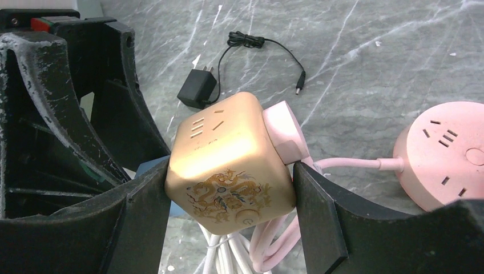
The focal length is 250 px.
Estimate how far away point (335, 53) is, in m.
0.317
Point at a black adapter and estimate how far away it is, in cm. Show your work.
Location: (200, 82)
Opposite edges: (189, 106), (209, 69)
Size in pixels = sqrt((209 - 189)**2 + (106 - 69)**2) = 42 px
Physical size ~ 5.8 cm
Distance = focal length * physical size / size in pixels = 250 * 5.8 / 42 = 34.5 cm
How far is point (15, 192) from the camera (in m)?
0.121
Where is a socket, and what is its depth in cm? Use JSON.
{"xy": [439, 145], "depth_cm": 19.7}
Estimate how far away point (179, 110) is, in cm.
36.6
